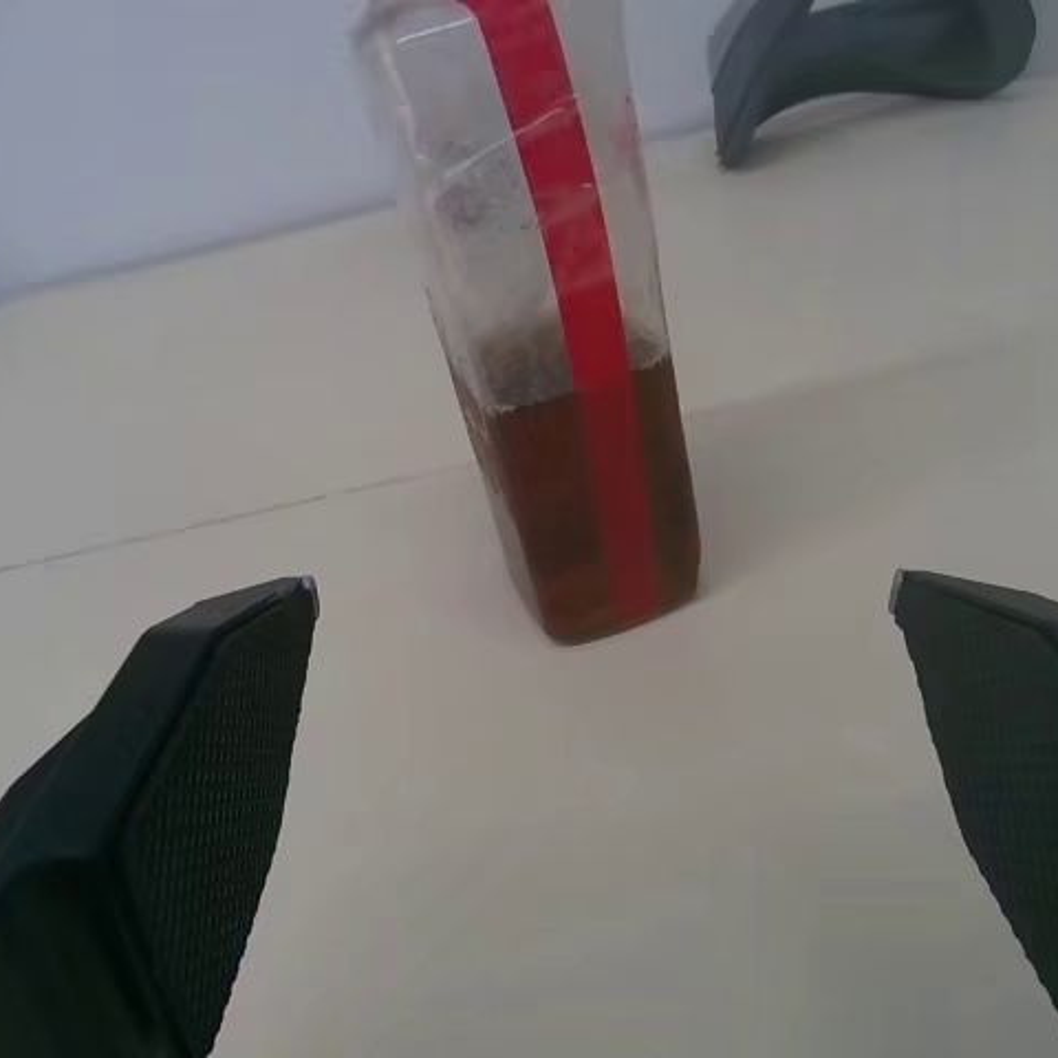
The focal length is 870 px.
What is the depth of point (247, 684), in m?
0.079
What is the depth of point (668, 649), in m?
0.208
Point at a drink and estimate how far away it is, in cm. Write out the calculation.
Pixel: (585, 497)
Edge pixels: (434, 328), (661, 295)
Size in the image = sqrt((661 - 434)^2 + (328 - 295)^2) = 229 px
Physical size: about 4.8 cm
Depth = focal length * physical size / size in the image = 870 * 4.8 / 229 = 18.2 cm
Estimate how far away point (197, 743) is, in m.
0.067
